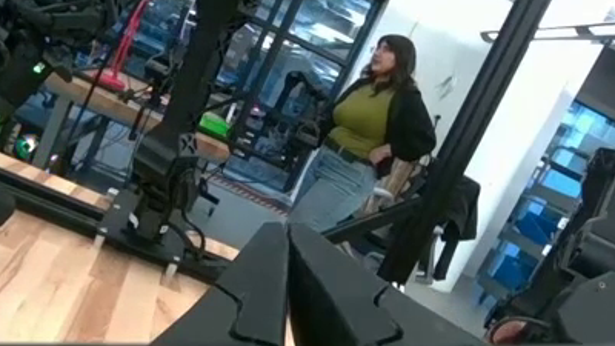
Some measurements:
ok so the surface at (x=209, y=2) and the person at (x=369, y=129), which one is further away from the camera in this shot the person at (x=369, y=129)
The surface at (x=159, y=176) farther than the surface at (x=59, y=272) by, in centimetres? approximately 11.6 centimetres
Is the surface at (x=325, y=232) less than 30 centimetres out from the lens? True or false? false
